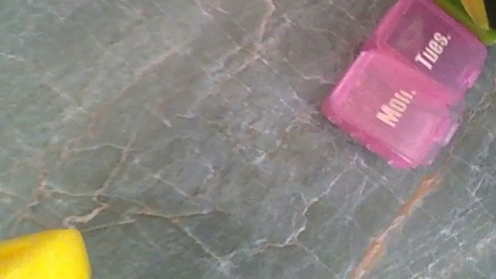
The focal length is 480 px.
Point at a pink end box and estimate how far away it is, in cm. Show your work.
Pixel: (397, 101)
Edges: (368, 148), (455, 22)
Size in the image = √((455 − 368)² + (148 − 22)²) = 153 px
Real size ≈ 5.7 cm
Distance = focal length × real size / size in the image = 480 × 5.7 / 153 = 17.9 cm
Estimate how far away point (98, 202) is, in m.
0.16
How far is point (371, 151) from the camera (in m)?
0.19
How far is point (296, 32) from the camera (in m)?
0.19
